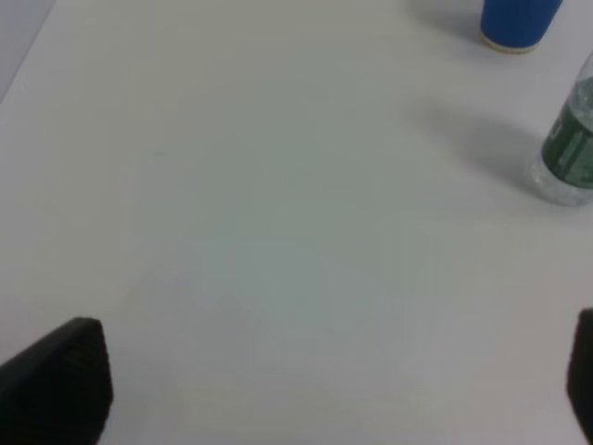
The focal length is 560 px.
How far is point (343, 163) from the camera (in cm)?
45.5
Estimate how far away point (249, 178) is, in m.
0.443
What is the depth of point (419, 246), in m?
0.406
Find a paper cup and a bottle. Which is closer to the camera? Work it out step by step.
Paper cup: at (518, 21), depth ≈ 48.7 cm
Bottle: at (569, 154), depth ≈ 38.8 cm
Depths: 38.8 < 48.7
Closer to the camera: bottle
